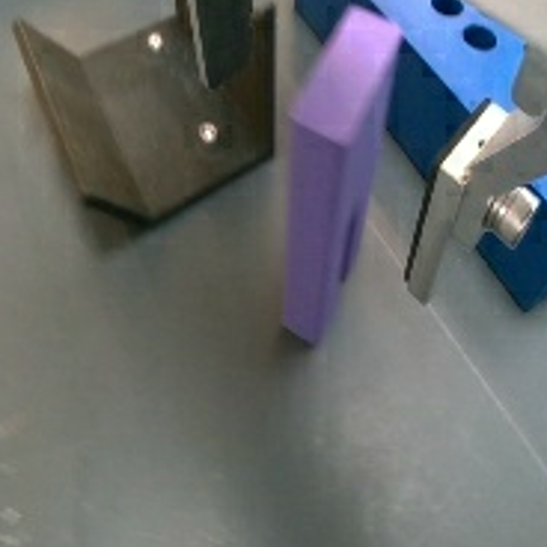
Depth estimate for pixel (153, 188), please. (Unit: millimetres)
252 mm.
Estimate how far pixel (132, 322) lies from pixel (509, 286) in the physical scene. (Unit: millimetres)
188 mm.
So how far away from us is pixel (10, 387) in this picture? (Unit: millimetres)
212 mm.
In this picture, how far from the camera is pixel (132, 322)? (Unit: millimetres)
226 mm.
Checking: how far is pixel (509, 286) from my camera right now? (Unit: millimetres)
231 mm.
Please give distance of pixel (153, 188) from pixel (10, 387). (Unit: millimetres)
98 mm.
